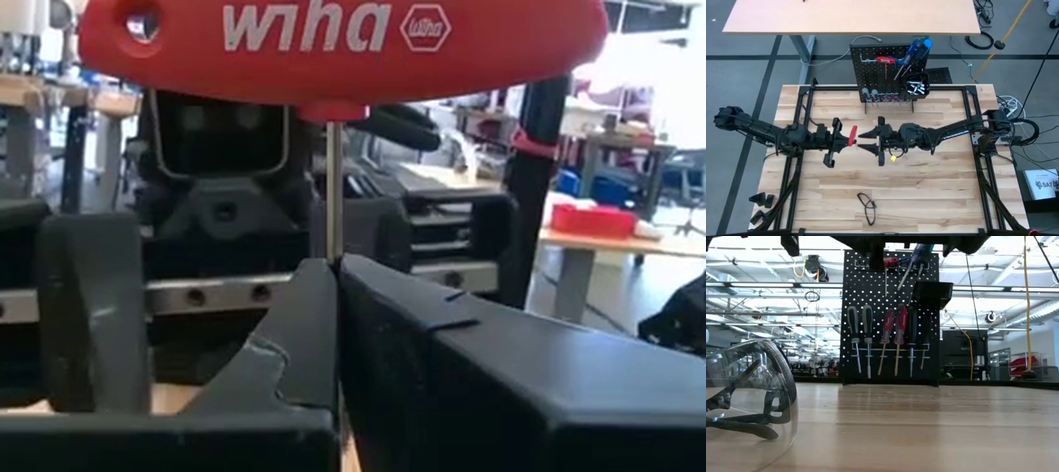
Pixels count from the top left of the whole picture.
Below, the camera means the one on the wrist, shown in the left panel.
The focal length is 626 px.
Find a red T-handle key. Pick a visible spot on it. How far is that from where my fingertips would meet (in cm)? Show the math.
Where the fingertips would meet: pixel (347, 288), depth ≈ 11.0 cm
Red T-handle key: pixel (343, 11), depth ≈ 9.3 cm
Forward = object depth − fingertip depth = 9.3 − 11.0 = -1.7 cm
Right of the fingertips ≈ -0.2 cm
Down from the fingertips ≈ -4.4 cm
Straight-line distance = √(forward² + right² + down²) = √((-1.7)² + (-0.2)² + (-4.4)²) = 4.7 cm
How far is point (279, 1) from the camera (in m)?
0.093
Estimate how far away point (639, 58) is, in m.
4.879
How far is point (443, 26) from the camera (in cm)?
9.5
